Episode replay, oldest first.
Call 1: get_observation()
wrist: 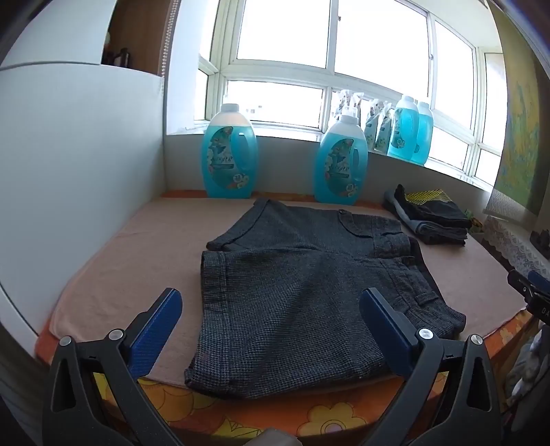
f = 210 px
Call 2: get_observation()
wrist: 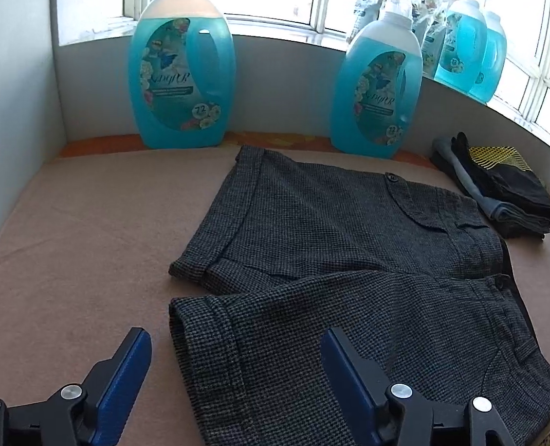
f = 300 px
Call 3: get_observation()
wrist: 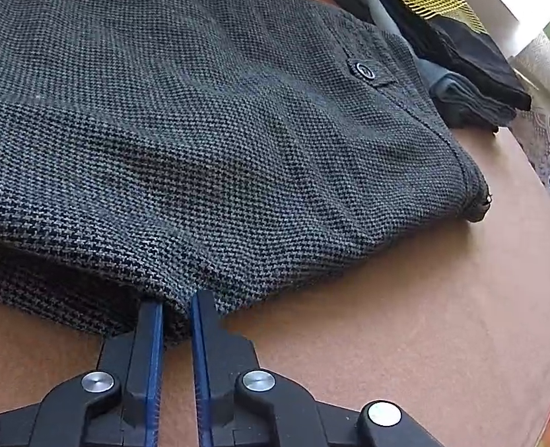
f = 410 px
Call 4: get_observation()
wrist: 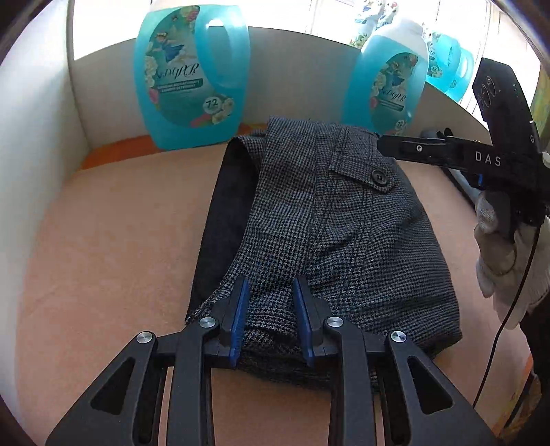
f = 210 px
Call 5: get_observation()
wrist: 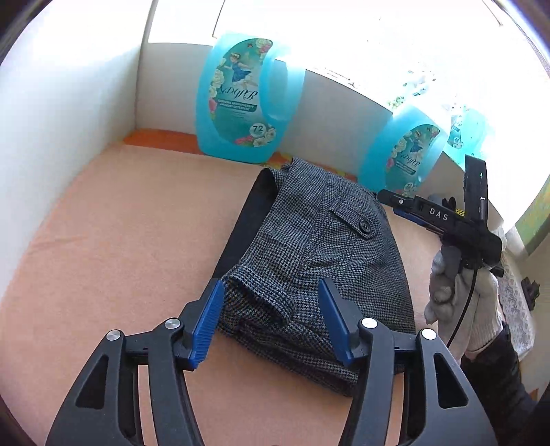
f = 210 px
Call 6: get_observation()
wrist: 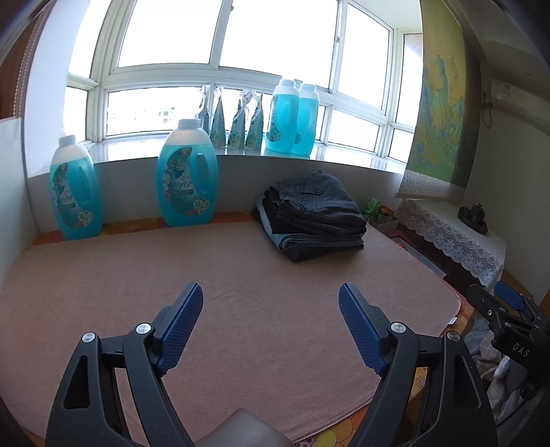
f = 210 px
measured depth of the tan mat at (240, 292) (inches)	14.2
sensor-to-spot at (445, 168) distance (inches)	41.3
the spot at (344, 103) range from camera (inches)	54.4
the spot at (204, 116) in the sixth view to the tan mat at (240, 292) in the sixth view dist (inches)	22.4
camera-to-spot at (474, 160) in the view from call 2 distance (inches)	20.3
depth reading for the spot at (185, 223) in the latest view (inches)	21.3
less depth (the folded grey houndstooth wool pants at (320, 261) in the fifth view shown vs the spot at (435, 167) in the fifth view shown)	folded grey houndstooth wool pants at (320, 261) in the fifth view shown
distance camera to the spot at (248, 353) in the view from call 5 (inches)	6.0
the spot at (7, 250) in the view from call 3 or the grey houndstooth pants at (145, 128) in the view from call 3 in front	spot at (7, 250) in the view from call 3
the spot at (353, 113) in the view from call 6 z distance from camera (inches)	57.3
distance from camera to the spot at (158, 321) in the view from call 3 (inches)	4.2
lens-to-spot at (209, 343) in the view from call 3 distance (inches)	3.8
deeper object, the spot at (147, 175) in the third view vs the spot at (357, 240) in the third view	spot at (357, 240) in the third view
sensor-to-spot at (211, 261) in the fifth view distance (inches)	7.9
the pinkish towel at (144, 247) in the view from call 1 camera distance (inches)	13.9
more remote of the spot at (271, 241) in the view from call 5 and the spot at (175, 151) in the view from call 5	spot at (175, 151) in the view from call 5
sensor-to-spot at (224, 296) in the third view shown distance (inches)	5.7
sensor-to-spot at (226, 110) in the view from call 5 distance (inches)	11.1
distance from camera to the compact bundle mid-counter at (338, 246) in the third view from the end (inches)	5.5
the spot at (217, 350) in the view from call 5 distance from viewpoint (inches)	5.8
